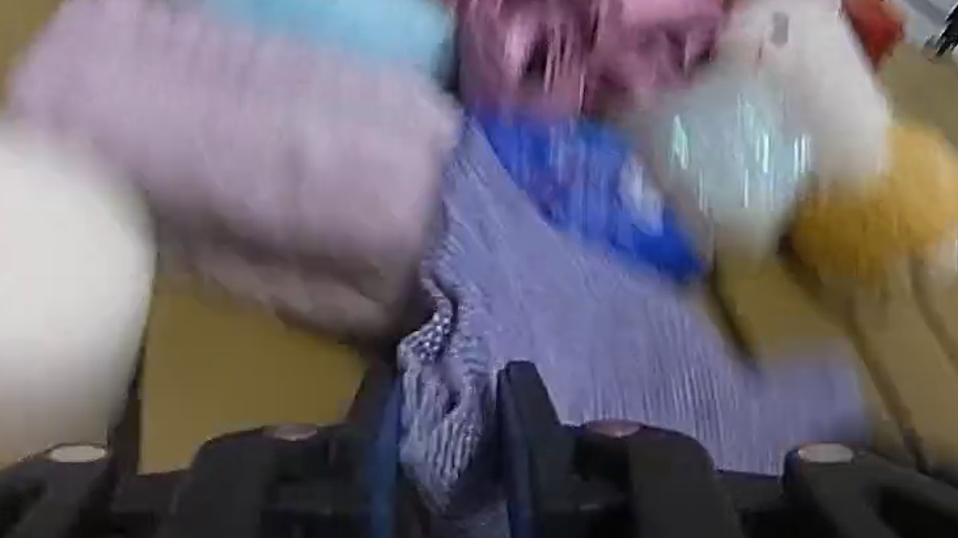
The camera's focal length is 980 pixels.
Holding the camera still, in which sideways direction must the lilac cloth pouch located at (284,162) be moved to be centred in the image?
A. left
B. right
B.
Quick check: is the lilac cloth pouch more than 20 millimetres wide?
A. No
B. Yes
B.
